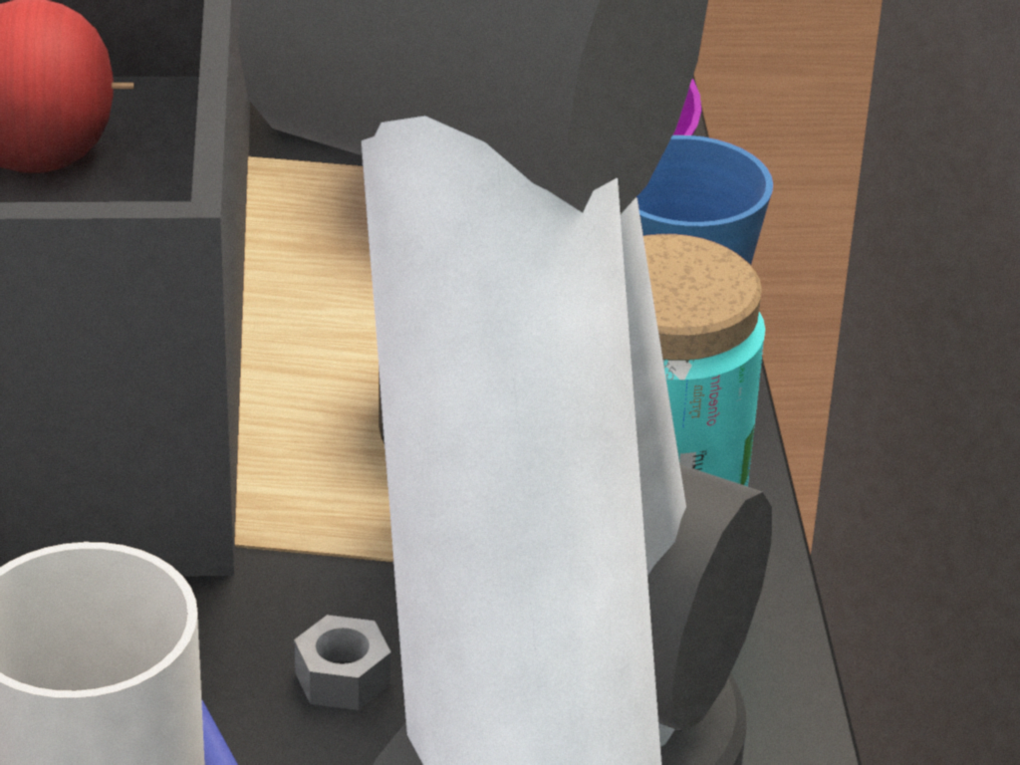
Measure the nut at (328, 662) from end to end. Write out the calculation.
True span ≈ 3.6 cm
Edges: (295, 662), (389, 662)
Apparent span = 389 - 295 = 94 px
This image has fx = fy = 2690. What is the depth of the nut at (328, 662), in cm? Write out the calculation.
Distance from the camera = focal length × true span / apparent span = 2690 × 3.6 / 94 = 103.0 cm
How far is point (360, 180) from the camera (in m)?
1.308
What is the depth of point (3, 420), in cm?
102.0
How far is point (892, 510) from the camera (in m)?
1.731
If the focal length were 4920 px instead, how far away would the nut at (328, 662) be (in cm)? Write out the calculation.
Distance from the camera = focal length × true span / apparent span = 4920 × 3.6 / 94 = 188.4 cm
